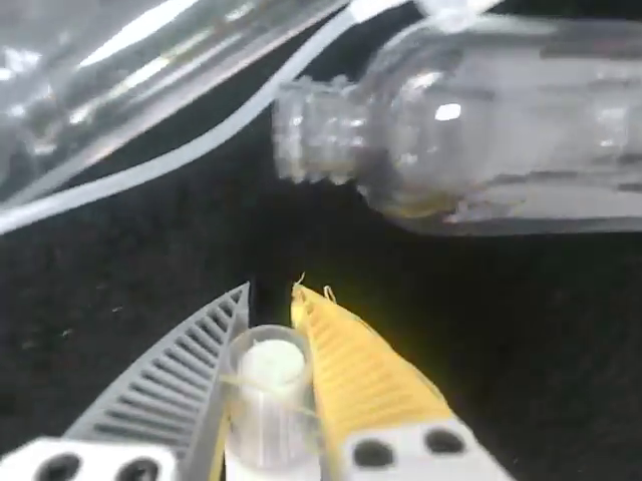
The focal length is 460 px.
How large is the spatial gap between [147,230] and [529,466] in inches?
5.79

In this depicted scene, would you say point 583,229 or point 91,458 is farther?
point 583,229

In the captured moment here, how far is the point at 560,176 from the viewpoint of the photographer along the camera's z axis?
0.264 feet

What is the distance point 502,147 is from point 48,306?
0.110 metres

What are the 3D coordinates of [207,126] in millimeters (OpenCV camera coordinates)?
(-23, -24, 103)

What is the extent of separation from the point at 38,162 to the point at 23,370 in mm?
57

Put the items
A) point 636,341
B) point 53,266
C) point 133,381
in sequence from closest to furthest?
point 133,381, point 53,266, point 636,341

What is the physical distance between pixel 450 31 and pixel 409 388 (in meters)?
0.068

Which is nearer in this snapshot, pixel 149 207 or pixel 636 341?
pixel 149 207

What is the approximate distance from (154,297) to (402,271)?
6.5 cm

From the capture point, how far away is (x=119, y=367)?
0.124 m

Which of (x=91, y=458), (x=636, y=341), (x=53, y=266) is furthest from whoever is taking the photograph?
(x=636, y=341)

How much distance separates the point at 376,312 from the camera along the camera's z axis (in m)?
0.127

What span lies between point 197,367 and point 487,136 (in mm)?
73

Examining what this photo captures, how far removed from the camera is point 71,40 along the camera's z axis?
94 millimetres

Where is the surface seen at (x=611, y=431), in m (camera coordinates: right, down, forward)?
(0.104, 0.068, 0.156)

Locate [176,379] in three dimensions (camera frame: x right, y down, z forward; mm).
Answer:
(-27, 30, 94)

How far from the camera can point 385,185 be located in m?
0.083

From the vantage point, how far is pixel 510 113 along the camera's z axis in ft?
0.244

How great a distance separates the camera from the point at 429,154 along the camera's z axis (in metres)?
0.077

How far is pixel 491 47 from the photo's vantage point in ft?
0.245

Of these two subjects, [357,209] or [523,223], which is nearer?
[523,223]

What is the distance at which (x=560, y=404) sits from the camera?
146 mm
